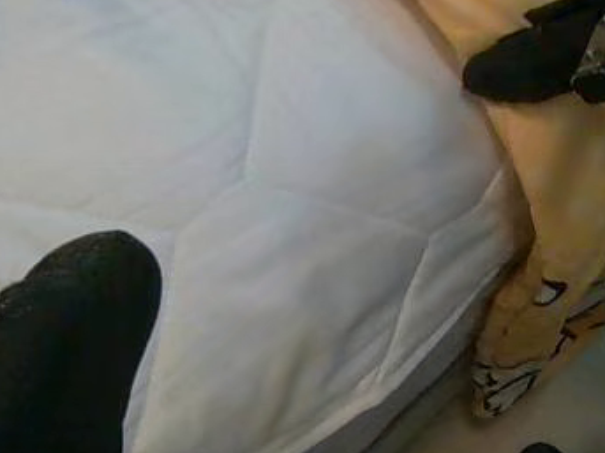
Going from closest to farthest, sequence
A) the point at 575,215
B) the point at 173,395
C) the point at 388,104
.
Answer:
the point at 173,395, the point at 388,104, the point at 575,215

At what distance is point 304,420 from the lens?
0.311 meters

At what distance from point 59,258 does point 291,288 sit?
0.200 meters

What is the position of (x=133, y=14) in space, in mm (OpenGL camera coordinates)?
(-72, 90, -309)

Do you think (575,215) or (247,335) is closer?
(247,335)

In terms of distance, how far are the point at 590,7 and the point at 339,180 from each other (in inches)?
4.49

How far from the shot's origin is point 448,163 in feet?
1.033

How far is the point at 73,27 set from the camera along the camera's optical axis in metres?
0.306

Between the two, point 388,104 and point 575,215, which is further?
point 575,215

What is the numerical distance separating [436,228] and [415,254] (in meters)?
0.016

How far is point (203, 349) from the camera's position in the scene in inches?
10.76

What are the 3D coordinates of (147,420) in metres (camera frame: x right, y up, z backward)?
(-0.057, -0.072, -0.266)

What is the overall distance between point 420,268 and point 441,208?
1.12 inches

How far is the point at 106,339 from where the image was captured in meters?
0.083

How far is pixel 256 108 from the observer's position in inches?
11.64

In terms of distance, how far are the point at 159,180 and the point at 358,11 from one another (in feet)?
0.378

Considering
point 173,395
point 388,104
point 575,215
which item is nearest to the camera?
point 173,395

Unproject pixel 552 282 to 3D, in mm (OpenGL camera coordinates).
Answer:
(134, -31, -380)

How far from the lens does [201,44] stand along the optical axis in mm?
304

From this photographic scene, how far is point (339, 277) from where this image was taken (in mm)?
297

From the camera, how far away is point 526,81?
0.946 feet

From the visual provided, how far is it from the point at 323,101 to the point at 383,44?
0.038 metres

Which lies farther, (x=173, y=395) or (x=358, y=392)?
(x=358, y=392)
